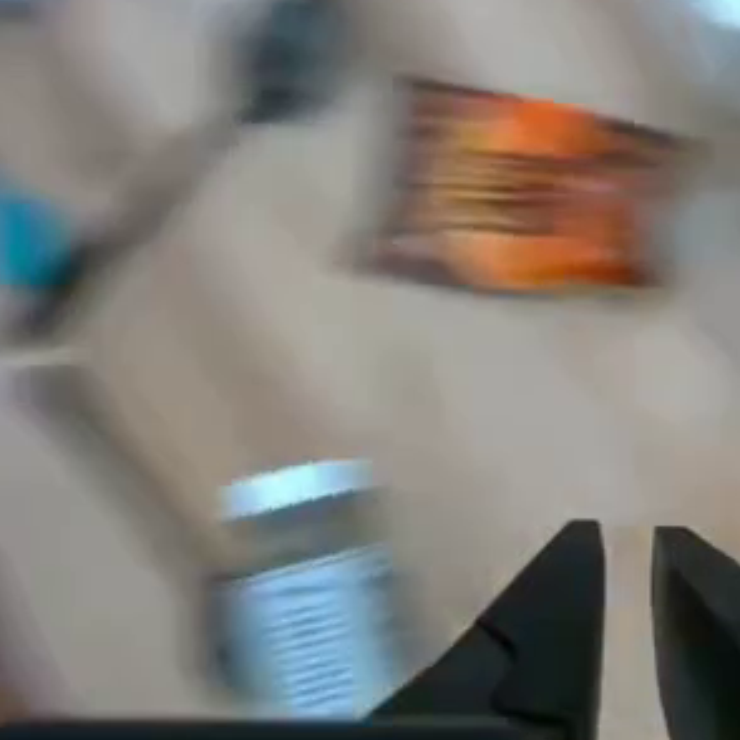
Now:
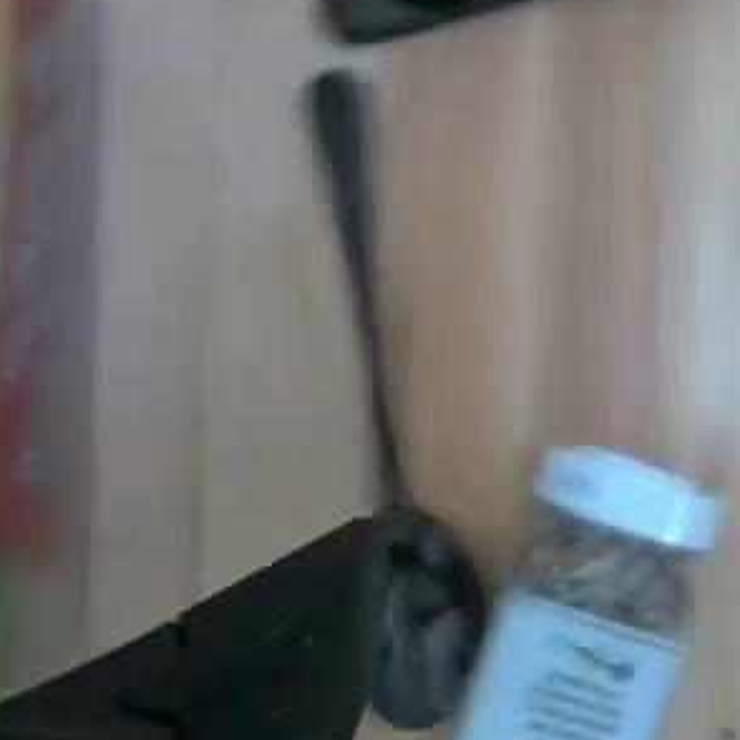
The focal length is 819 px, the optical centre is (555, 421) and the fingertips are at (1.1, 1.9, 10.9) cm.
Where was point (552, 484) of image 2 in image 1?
[230, 506]
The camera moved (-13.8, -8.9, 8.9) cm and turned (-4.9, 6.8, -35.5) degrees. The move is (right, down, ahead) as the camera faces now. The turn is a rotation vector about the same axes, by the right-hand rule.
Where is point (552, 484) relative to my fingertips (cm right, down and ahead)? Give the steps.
Match in image 1: (230, 506)
Lens distortion: small
With the camera's turn undone = (230, 506) rotated by (4.9, -6.8, 35.5) degrees = (149, 195)
Disparity in x = 149 - 552 = -403 px
Pixels from centre = 149 - 555 = -406 px
Depth = (focal length * move right - pixels from centre * move ahead) / disparity = (819 * (-13.8) - (-406) * 8.9) / (-403) = (-11302.2 - (-3613.4)) / (-403) = -7688.8 / (-403) = 19.1 cm
Right of the camera = (x - centre x) * depth / focal length = (552 - 555) * 19.1 / 819 = -0.1 cm
Down from the camera = (y - centre y) * depth / focal length = (484 - 421) * 19.1 / 819 = 1.5 cm
From the fingertips = (right, down, depth) - fingertips = (-0.1, 1.5, 19.1) - (1.1, 1.9, 10.9) = (-1.2, -0.4, 8.2) cm
Would closing now pinch that exact spot? no
